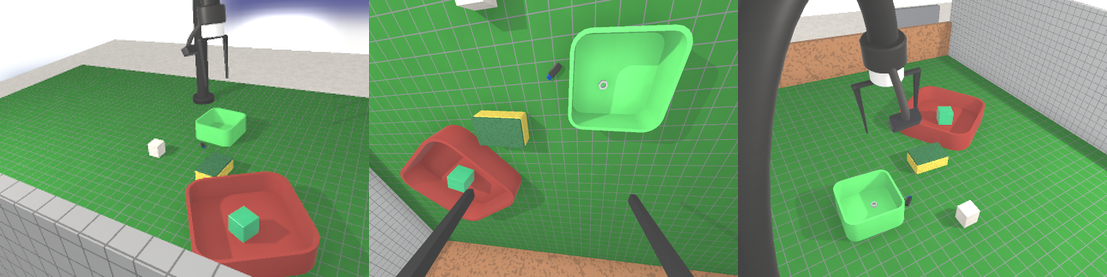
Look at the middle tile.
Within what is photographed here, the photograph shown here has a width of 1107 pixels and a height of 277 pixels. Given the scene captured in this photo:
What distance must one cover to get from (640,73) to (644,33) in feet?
0.17

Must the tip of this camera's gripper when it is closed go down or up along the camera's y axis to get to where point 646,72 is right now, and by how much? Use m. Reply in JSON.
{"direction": "up", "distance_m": 0.137}

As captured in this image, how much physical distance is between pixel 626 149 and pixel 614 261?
1.737 ft

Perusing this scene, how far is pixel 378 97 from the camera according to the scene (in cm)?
33.5

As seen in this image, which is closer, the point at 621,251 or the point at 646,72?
the point at 646,72

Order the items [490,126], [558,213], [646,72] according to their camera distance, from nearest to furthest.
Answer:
[646,72] → [490,126] → [558,213]

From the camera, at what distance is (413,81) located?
11.92 inches

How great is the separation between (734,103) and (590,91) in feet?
0.74

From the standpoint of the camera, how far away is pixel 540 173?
1.281 feet

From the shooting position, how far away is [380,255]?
512 millimetres

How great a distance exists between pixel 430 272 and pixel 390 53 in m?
0.81

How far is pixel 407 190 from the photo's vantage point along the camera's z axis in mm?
531

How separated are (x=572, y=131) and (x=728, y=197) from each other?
0.39m

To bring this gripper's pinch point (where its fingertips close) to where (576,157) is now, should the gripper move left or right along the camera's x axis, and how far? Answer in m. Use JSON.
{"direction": "right", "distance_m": 0.054}

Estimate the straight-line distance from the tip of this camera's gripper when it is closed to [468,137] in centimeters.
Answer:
30.4

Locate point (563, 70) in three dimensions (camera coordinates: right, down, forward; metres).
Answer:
(0.018, -0.111, 0.252)

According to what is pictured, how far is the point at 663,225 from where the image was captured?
16.92 inches

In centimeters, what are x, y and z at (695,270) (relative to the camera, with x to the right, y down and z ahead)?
(49.9, 46.5, 53.8)

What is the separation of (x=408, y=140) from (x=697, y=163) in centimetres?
67.2

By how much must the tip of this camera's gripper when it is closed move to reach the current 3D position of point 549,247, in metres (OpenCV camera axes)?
(-0.014, 0.394, 0.507)

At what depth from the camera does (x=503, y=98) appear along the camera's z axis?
294 millimetres

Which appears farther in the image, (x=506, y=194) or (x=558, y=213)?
(x=558, y=213)

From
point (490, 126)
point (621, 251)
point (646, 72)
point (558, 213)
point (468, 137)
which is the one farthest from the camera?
point (621, 251)

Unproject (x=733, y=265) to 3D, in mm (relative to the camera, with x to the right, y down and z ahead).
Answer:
(572, 405, 488)

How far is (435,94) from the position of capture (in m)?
0.31

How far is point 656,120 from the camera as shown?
21.9 cm
